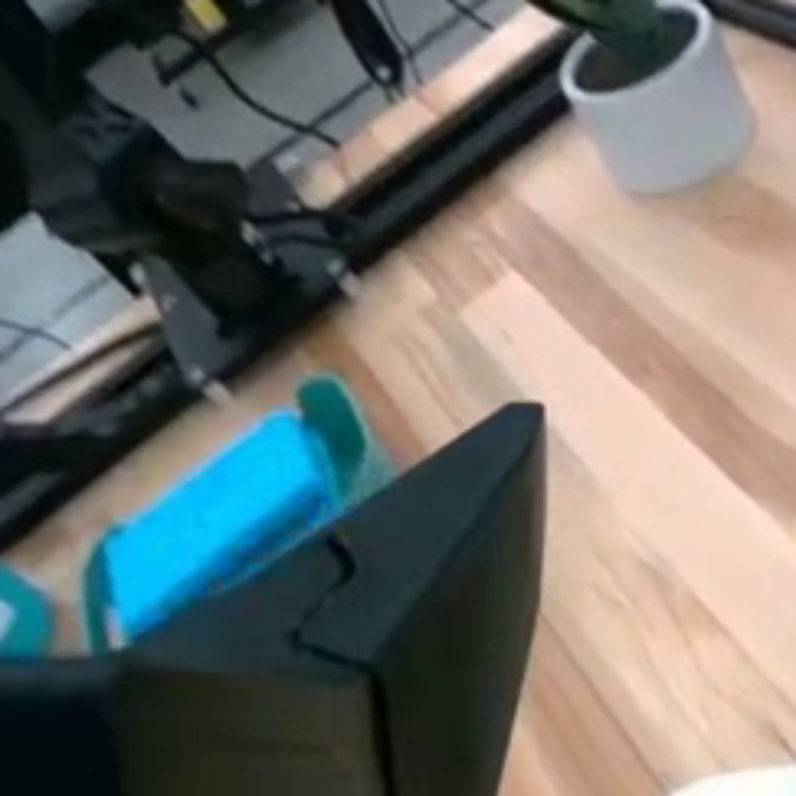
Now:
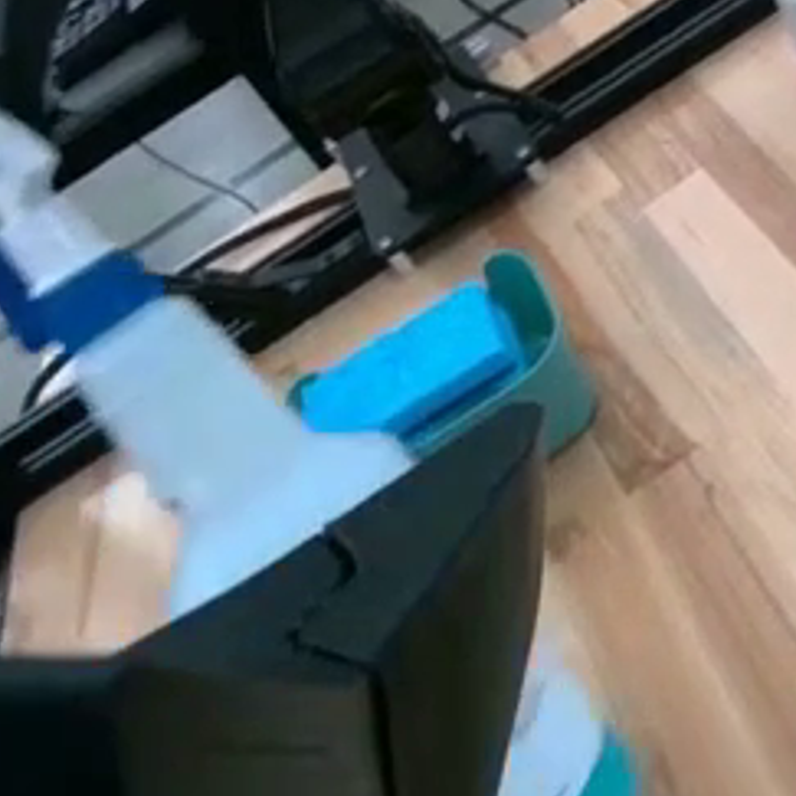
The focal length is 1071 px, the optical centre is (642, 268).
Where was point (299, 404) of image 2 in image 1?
[104, 561]
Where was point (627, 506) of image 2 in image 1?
hidden
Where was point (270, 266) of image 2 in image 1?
[75, 412]
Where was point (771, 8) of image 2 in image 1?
[565, 106]
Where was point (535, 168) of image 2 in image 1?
[349, 283]
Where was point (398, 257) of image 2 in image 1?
[212, 387]
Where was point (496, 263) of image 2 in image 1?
[308, 388]
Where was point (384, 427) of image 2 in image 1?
[190, 579]
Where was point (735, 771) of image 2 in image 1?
out of view
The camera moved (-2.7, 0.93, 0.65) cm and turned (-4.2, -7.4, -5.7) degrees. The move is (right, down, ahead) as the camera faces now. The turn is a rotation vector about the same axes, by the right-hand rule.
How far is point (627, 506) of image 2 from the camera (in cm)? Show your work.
Match in image 1: hidden, so can't triangulate
Depth by eye ≈ 48.9 cm
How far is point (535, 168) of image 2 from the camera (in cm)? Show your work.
Match in image 1: (349, 283)
Lens distortion: small
With the camera's turn undone = (349, 283) rotated by (4.2, 7.4, 5.7) degrees = (496, 183)
Parallax in x = 496 − 535 = -39 px
Pixels from centre = 496 − 642 = -146 px
Depth = (focal length × move right − pixels from centre × move ahead) ÷ parallax = (1071 × (-2.7) − (-146) × 0.65) ÷ (-39) = (-2891.7 − (-94.9)) ÷ (-39) = -2796.8 ÷ (-39) = 71.7 cm
